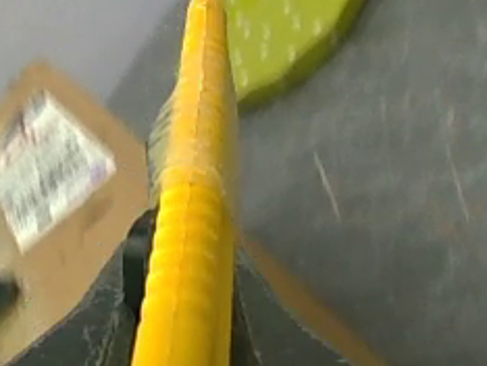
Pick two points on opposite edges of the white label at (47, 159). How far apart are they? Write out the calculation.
Actual size ≈ 5.0 cm
Endpoints: (1, 206), (80, 127)
Size in the image = √((80 - 1)² + (206 - 127)²) = 112 px
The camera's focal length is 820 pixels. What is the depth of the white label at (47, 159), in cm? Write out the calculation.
Distance = focal length × actual size / size in the image = 820 × 5.0 / 112 = 36.6 cm
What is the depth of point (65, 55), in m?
0.91
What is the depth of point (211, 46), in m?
0.14
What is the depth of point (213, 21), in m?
0.15
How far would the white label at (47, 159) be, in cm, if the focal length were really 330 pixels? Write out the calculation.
Distance = focal length × actual size / size in the image = 330 × 5.0 / 112 = 14.7 cm
